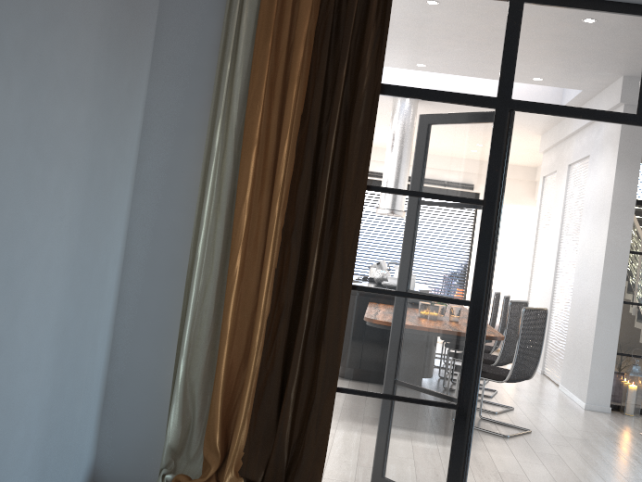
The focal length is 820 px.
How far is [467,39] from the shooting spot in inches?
163

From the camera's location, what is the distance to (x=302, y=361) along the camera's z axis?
3838mm

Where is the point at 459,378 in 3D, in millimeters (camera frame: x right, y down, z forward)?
(695, 692, 4135)

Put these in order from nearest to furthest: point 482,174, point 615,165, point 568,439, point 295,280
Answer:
point 295,280
point 482,174
point 568,439
point 615,165

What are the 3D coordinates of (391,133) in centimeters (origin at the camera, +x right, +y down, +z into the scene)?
(36, -55, 418)

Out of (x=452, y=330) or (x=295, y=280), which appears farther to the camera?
(x=452, y=330)

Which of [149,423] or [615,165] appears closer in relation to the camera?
[149,423]

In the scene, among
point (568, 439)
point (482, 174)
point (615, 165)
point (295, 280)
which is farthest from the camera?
point (615, 165)

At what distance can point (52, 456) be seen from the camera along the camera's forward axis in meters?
3.48

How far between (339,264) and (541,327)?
11.0ft

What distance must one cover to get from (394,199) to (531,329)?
2.79 m

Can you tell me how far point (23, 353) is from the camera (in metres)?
3.06

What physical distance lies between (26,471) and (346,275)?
1.56 meters

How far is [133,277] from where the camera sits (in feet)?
13.3

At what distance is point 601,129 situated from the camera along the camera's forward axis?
895cm

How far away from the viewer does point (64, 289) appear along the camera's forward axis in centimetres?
336

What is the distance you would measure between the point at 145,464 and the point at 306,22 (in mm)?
2273

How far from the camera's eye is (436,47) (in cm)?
416

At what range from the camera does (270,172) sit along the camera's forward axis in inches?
154

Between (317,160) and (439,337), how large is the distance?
1.09 metres

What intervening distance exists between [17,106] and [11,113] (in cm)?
4

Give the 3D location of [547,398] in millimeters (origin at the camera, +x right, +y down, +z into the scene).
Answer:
(2373, 1641, 8575)

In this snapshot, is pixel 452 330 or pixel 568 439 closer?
pixel 452 330
